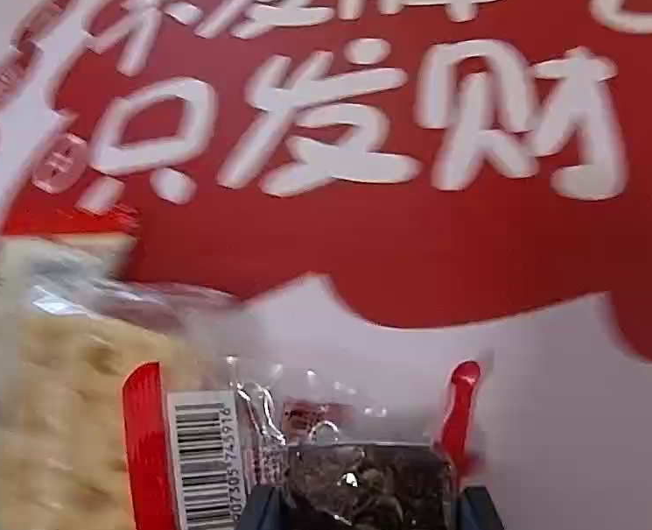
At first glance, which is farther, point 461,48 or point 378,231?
point 461,48

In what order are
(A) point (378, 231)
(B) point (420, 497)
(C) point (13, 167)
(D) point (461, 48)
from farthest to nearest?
(C) point (13, 167) > (D) point (461, 48) > (A) point (378, 231) > (B) point (420, 497)

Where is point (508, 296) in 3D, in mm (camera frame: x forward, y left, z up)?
(142, -50, -8)

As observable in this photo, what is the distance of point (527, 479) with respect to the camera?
0.12m

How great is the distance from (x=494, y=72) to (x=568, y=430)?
0.425 feet

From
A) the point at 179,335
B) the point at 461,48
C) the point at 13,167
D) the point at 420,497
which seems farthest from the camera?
the point at 13,167

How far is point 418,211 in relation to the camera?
162 mm

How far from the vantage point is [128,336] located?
13.0 centimetres

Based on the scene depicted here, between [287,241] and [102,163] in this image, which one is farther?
[102,163]

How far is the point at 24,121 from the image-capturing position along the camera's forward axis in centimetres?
25.2

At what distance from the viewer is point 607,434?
0.12 m

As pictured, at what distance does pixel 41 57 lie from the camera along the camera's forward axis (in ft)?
0.93

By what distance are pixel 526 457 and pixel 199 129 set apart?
16.5 centimetres

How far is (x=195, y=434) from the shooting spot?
0.406ft

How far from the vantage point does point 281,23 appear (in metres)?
0.23

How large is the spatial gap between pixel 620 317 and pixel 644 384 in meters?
0.02

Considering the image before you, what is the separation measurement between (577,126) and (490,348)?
0.09 m

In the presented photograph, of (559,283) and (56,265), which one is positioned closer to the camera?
(559,283)

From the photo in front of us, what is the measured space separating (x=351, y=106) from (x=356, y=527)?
14.3 centimetres

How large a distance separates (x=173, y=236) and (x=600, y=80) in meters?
0.16

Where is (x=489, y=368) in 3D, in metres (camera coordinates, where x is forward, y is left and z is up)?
(0.134, -0.043, -0.027)

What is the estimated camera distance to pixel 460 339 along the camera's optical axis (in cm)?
14.0

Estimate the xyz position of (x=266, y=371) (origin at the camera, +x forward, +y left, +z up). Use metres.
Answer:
(0.149, 0.017, -0.030)
